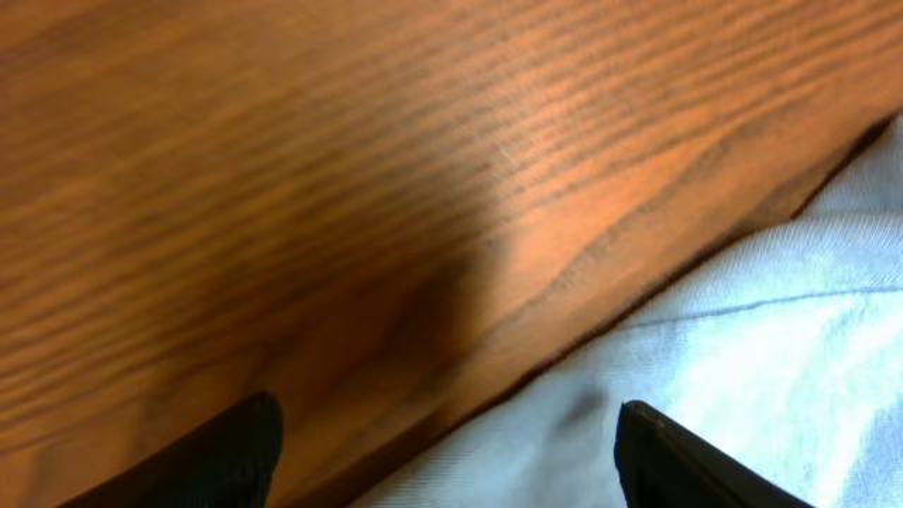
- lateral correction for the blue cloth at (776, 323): right
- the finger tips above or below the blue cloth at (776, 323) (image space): below
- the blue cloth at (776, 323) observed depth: 12.0 cm
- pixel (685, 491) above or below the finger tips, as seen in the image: below
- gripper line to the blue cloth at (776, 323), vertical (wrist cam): 0.3 cm up
